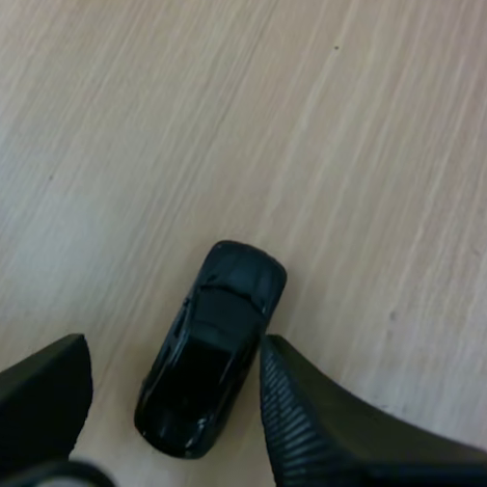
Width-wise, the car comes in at 1.1 inches.
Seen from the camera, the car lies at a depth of 4.7 inches.
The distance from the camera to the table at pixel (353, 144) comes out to 5.8 inches.
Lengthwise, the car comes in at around 2.7 inches.
